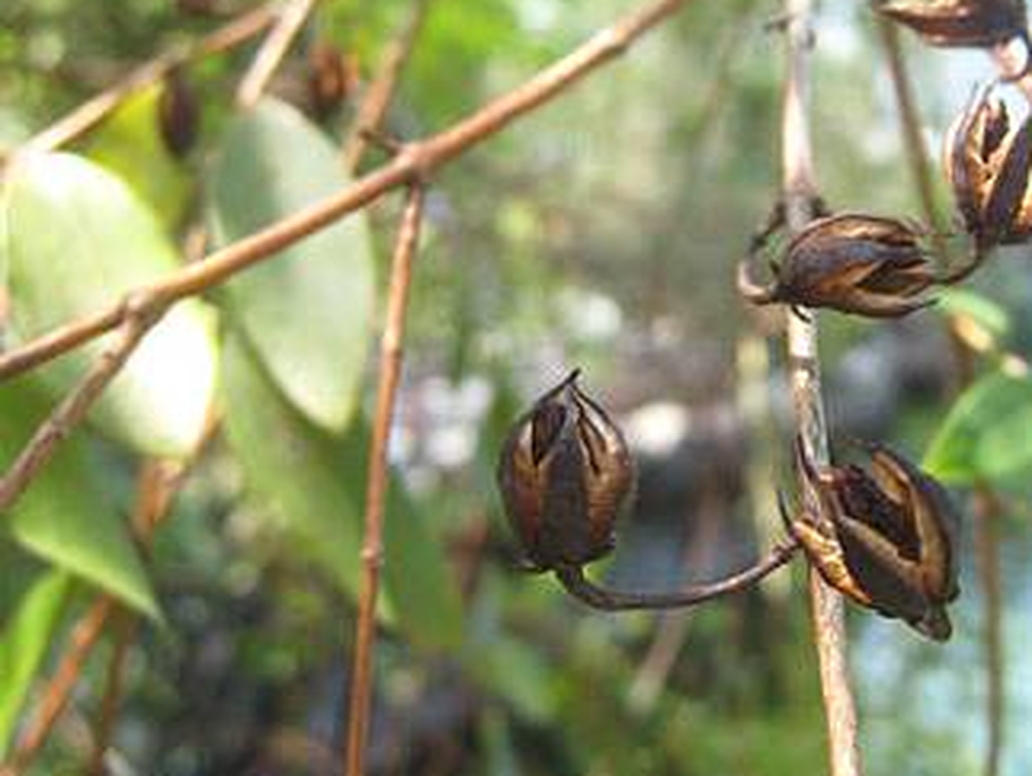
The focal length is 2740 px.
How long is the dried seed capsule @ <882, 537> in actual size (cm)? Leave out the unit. 1.1
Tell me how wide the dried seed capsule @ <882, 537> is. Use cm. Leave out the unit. 0.7
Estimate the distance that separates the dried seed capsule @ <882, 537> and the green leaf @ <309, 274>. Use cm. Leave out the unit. 5.9
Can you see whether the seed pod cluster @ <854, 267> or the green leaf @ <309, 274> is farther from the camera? green leaf
